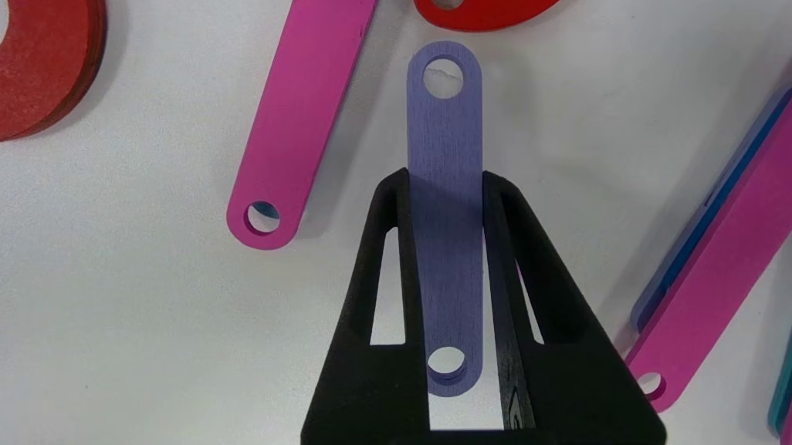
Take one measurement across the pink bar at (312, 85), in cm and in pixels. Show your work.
Physical size ≈ 2.0 cm
Edges: (269, 70), (344, 96)
Apparent size = √((344 - 269)² + (96 - 70)²) = 79 px
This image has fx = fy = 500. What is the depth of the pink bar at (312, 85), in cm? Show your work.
Distance from the camera = focal length × physical size / apparent size = 500 × 2.0 / 79 = 12.7 cm
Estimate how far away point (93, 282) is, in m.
0.149
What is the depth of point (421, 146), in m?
0.121
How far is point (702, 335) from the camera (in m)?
0.147
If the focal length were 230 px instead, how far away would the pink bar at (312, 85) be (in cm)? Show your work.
Distance from the camera = focal length × physical size / apparent size = 230 × 2.0 / 79 = 5.8 cm
